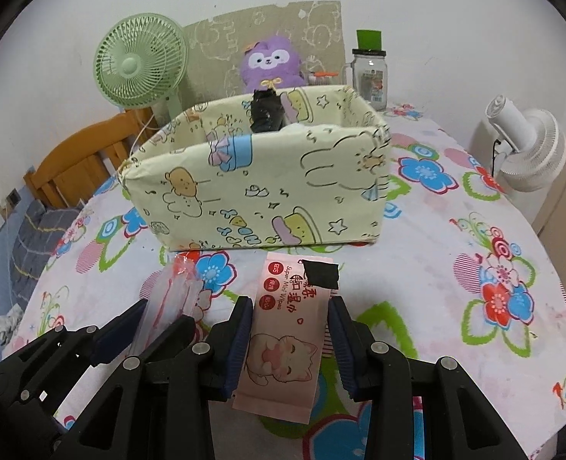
the spot at pixel [345, 129] depth value: 120 mm
camera range to the wipes pack at pixel [288, 342]: 105 mm
estimated 3D distance, the spot at pixel [362, 240] to the wipes pack at pixel [288, 342]: 104 mm
camera depth of the spot at pixel [362, 240]: 177 mm
the spot at pixel [164, 119] distance to camera: 589 mm
camera-to-spot at pixel [338, 204] distance: 155 mm
